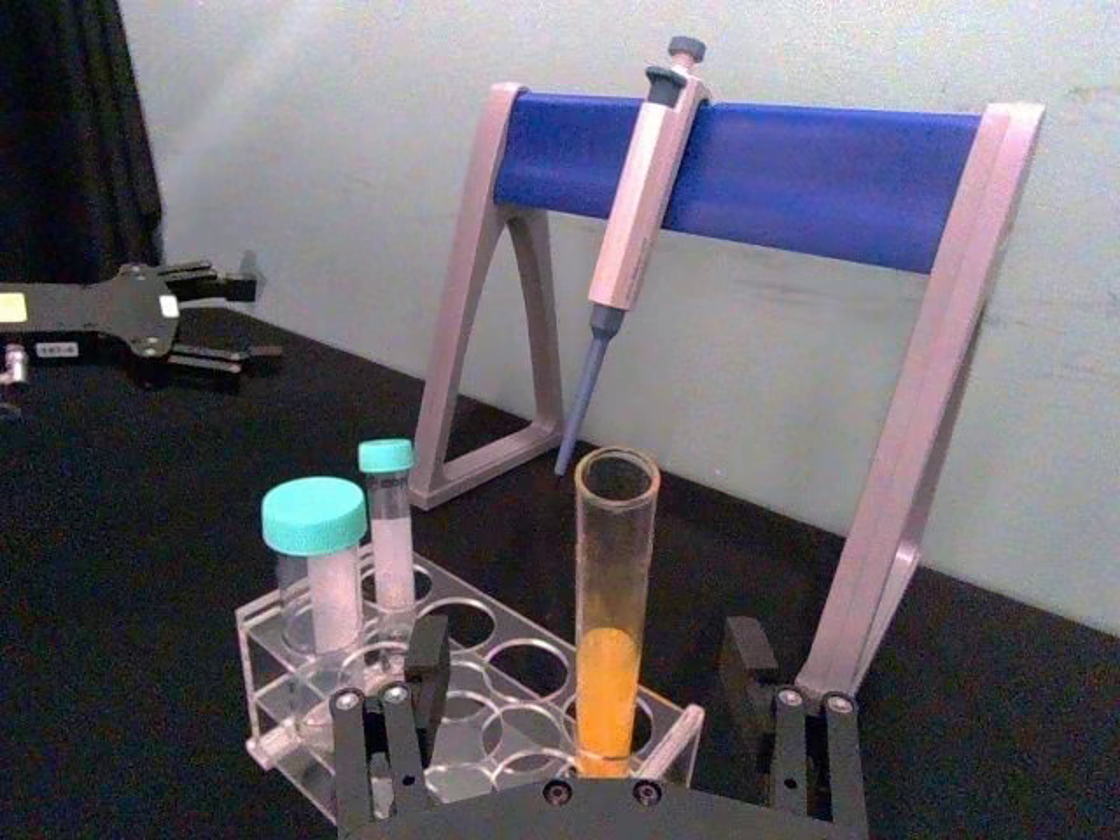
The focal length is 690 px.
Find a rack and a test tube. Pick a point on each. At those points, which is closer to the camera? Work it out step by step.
Rack: at (280, 700), depth ≈ 26.5 cm
Test tube: at (615, 595), depth ≈ 16.3 cm
Compare the depths: 16.3 < 26.5
Answer: test tube
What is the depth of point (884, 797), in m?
0.289
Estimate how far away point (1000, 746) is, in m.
0.316
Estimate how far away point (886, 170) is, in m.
0.303
